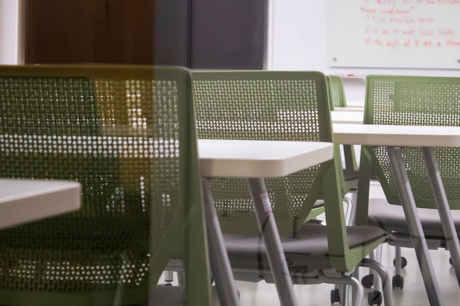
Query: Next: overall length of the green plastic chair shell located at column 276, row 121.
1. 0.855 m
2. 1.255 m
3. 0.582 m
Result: 3
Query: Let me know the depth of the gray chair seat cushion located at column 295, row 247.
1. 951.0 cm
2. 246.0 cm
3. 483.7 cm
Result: 2
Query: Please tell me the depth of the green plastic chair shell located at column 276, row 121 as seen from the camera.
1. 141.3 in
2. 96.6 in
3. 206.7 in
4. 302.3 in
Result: 2
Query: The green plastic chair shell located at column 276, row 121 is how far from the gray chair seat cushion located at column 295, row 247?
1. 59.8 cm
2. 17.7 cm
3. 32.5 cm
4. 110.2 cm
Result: 3
